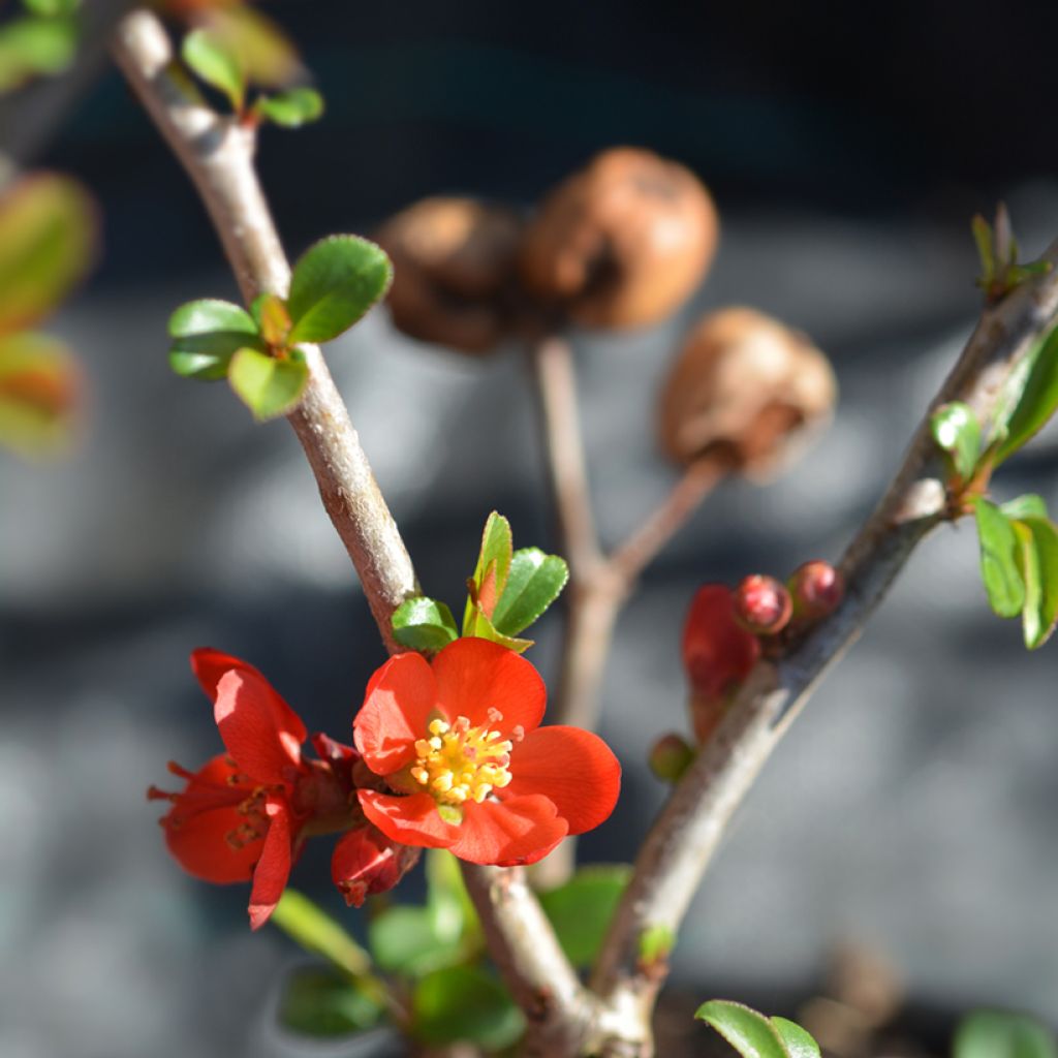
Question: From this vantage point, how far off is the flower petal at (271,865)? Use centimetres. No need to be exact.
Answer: Approx. 26 centimetres.

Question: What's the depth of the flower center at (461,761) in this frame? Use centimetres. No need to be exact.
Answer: Approx. 27 centimetres.

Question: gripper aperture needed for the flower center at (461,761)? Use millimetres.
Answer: Approx. 14 millimetres.

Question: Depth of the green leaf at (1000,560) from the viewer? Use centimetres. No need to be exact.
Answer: Approx. 28 centimetres.

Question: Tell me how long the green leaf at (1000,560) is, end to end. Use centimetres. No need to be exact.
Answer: Approx. 2 centimetres.

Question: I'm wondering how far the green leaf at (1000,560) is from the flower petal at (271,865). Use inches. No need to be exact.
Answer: Approx. 5 inches.

